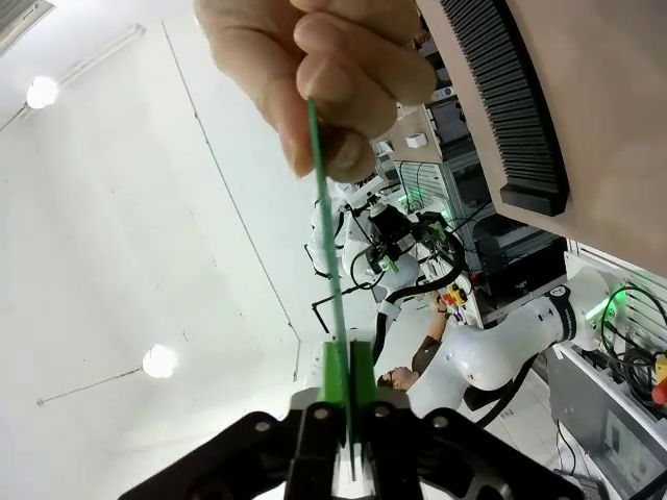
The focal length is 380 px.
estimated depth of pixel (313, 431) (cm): 10
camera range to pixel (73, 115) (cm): 440
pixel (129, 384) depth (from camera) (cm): 530
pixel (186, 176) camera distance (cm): 498
